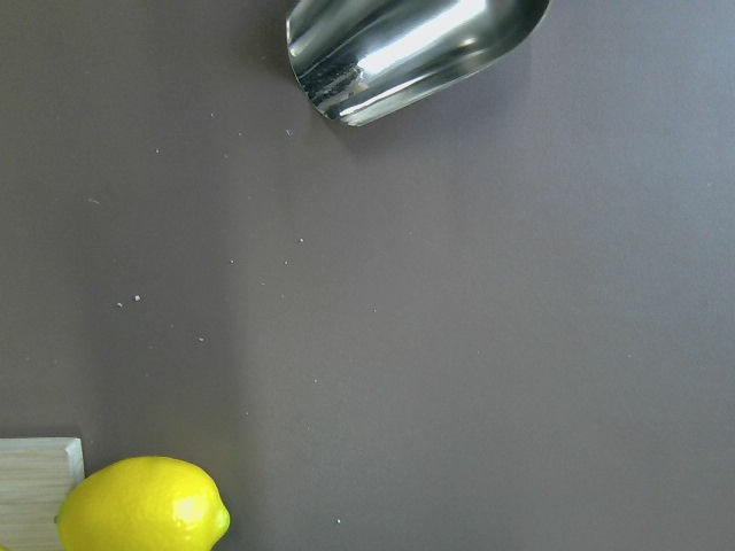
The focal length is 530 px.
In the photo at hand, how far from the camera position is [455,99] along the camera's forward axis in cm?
31.4

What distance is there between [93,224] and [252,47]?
0.453 ft

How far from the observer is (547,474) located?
34.9 centimetres

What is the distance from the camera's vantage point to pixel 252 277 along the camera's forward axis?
0.32 meters

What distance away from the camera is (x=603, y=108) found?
12.59 inches

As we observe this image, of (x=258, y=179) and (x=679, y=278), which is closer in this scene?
(x=258, y=179)

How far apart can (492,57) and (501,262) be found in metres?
0.12

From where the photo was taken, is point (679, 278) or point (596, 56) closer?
point (596, 56)

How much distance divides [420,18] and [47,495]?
347 millimetres

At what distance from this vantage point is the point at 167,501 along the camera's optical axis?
11.20 inches

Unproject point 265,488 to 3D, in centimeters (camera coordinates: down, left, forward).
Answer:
(13.7, 6.6, 33.8)

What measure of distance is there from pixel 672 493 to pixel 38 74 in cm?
47.3

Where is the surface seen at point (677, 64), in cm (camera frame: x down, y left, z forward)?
(-12.6, -18.6, 31.9)

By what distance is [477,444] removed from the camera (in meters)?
0.34

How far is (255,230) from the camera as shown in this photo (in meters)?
0.32

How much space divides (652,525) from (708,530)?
1.60 inches

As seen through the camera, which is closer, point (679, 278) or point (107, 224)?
point (107, 224)

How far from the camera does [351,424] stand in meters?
0.34

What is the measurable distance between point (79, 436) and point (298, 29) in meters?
0.27

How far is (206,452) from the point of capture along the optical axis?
1.089 ft

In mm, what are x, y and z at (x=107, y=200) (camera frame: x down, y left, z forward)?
(-43, 152, 309)
